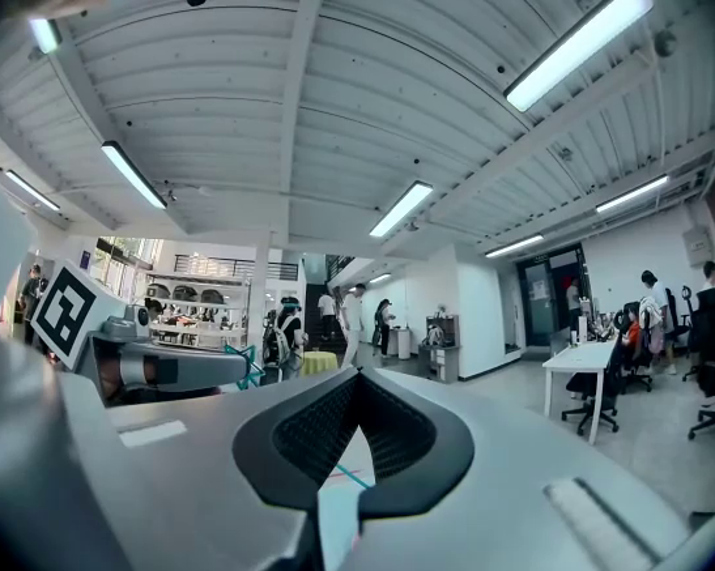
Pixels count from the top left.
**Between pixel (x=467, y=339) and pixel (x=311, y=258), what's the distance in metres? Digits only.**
3.94

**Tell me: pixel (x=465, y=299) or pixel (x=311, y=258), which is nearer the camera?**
pixel (x=465, y=299)

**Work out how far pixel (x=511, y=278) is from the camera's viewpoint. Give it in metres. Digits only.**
4.26

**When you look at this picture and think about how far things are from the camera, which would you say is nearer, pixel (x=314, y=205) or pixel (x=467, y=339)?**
pixel (x=314, y=205)

